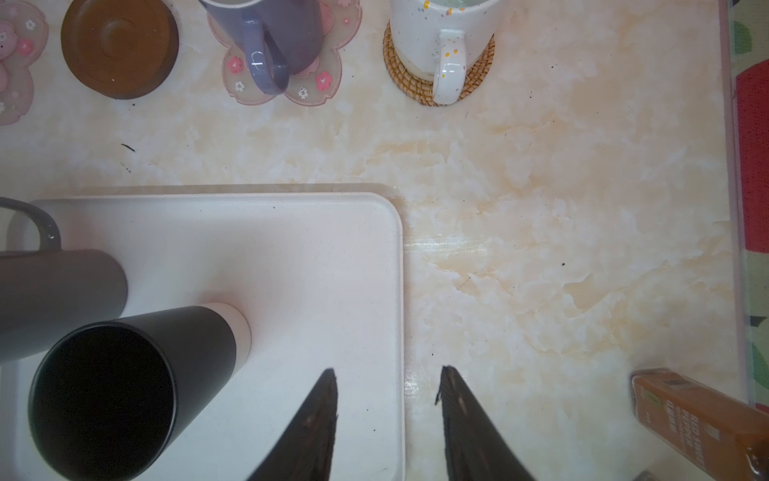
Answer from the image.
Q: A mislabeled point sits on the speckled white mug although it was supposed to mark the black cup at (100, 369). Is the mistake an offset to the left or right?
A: right
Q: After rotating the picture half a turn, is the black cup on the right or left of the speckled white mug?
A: right
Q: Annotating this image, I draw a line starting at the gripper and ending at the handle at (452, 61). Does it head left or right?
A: right
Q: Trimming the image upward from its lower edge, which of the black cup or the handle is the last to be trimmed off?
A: the handle
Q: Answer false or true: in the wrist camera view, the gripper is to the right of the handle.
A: false
